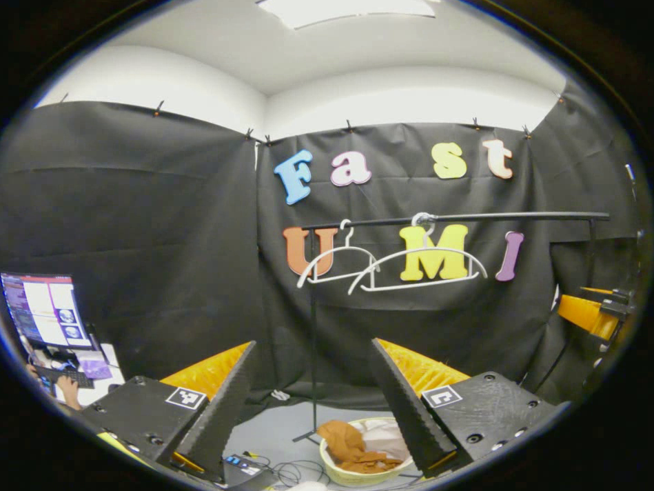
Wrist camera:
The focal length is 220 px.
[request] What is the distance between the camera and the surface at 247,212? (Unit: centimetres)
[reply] 116.8
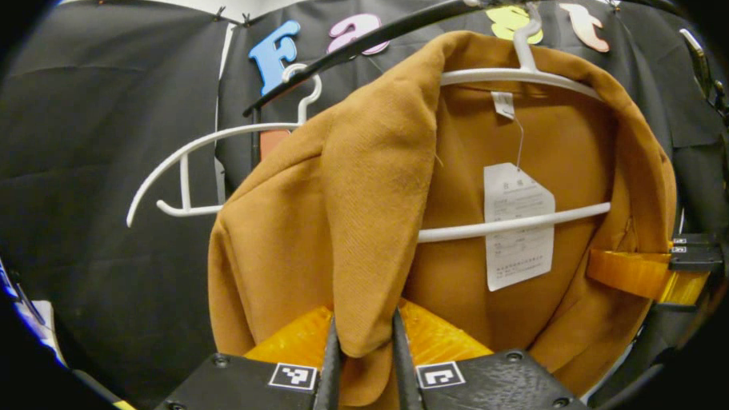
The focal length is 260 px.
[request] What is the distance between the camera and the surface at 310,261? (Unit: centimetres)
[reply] 11.3
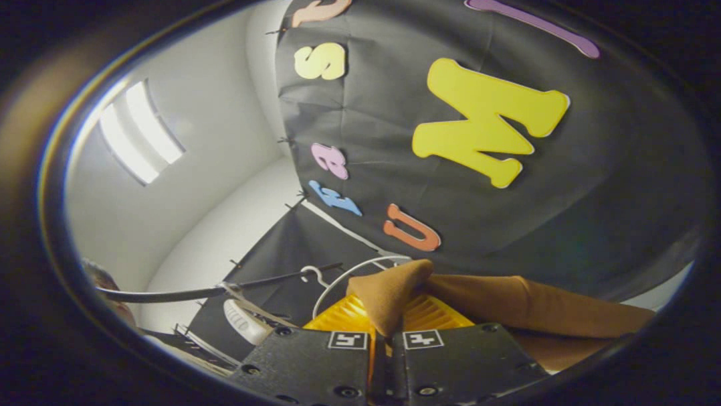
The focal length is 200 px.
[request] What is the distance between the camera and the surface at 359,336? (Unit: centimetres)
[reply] 6.5
